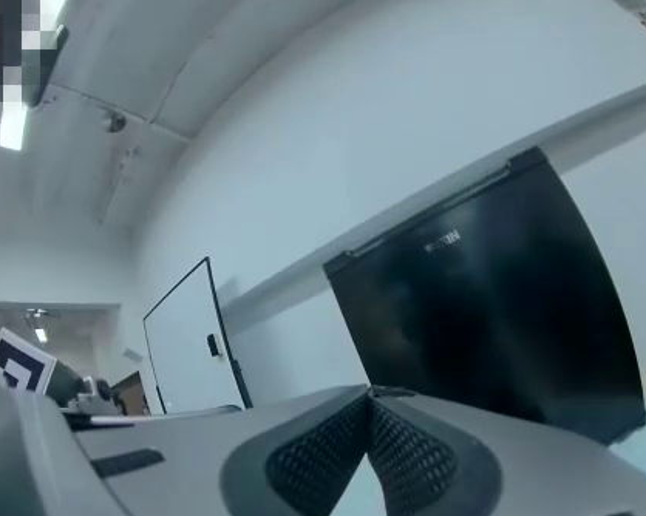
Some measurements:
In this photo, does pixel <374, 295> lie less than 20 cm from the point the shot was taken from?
no
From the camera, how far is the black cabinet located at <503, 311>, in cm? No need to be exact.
24
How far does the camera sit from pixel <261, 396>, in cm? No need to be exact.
135
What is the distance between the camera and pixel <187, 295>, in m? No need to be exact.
1.34
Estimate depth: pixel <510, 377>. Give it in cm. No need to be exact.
22
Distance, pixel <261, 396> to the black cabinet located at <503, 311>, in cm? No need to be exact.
151
